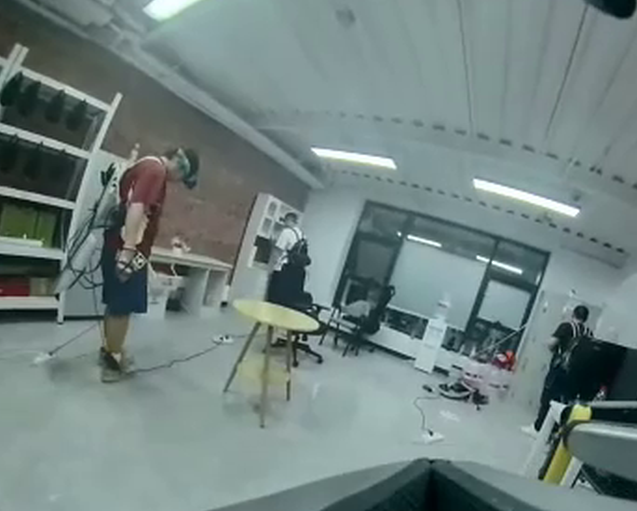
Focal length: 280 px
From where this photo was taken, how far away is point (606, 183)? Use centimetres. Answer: 182 centimeters
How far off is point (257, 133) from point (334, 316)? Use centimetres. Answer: 281 centimeters
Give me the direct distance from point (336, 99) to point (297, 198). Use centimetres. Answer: 246 centimeters
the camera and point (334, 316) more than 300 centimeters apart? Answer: yep
